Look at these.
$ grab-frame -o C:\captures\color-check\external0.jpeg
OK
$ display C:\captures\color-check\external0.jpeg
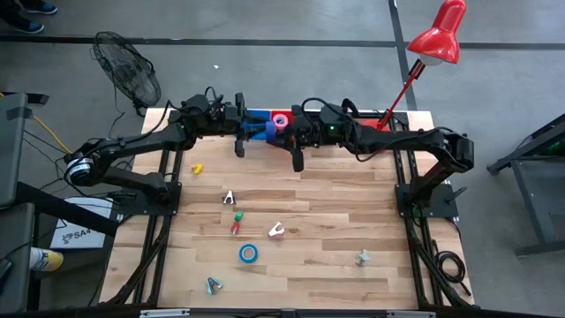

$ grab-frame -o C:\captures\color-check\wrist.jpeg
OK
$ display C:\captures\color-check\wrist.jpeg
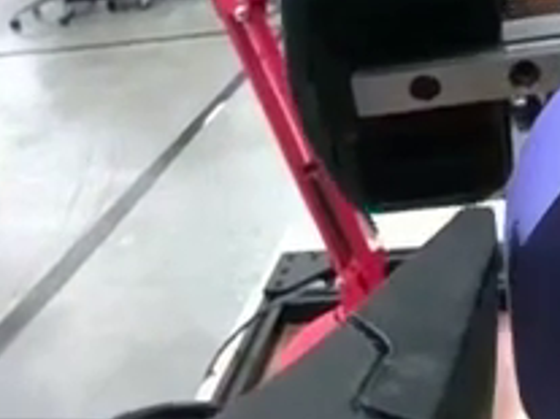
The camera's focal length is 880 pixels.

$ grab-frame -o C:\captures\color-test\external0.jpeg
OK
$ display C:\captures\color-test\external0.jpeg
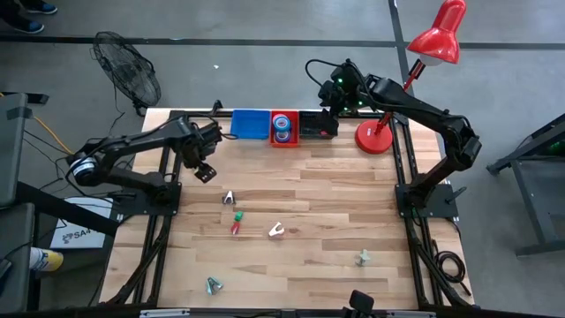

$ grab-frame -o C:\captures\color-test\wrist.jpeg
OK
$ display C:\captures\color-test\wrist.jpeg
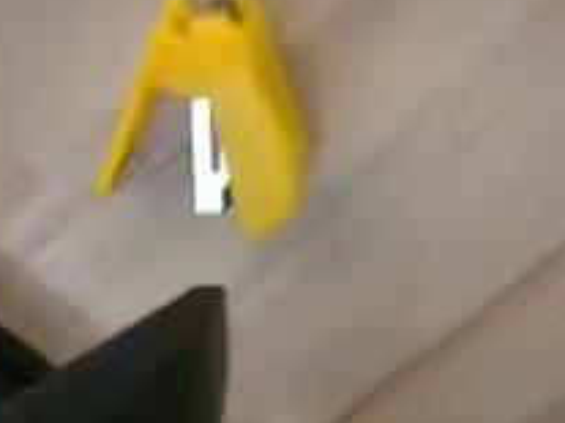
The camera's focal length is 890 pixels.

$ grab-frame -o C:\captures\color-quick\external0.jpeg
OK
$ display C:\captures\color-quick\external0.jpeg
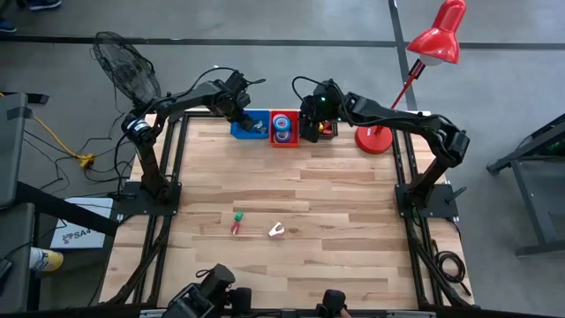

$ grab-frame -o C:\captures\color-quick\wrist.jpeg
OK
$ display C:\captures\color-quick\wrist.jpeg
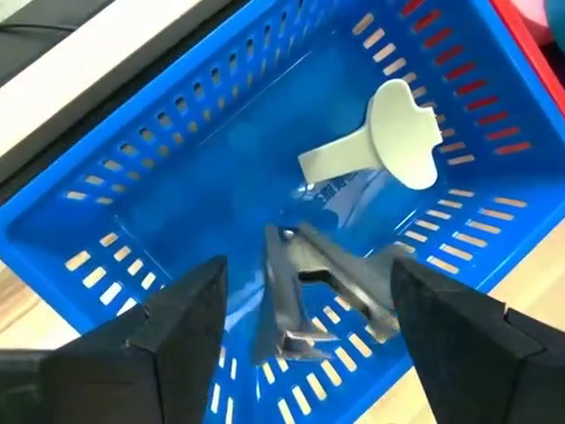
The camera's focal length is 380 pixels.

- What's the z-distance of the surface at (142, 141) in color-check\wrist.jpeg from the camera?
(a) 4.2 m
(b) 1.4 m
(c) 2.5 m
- a
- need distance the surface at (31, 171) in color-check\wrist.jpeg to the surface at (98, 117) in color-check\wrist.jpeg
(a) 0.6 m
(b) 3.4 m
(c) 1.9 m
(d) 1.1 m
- a
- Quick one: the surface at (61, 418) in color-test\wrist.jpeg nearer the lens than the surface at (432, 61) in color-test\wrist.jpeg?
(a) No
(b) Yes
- b
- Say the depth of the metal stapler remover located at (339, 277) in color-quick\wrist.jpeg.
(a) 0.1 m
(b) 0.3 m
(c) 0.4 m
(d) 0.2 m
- a
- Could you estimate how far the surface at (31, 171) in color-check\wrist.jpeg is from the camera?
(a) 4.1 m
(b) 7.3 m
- a
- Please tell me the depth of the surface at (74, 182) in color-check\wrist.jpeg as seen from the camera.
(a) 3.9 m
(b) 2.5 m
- a
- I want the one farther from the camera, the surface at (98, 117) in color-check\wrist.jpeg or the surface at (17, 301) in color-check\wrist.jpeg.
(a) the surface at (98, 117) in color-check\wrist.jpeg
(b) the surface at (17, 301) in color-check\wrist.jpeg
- a
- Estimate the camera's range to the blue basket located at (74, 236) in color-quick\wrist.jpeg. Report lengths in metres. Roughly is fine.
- 0.1 m.
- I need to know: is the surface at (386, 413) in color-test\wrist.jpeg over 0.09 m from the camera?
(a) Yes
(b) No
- a
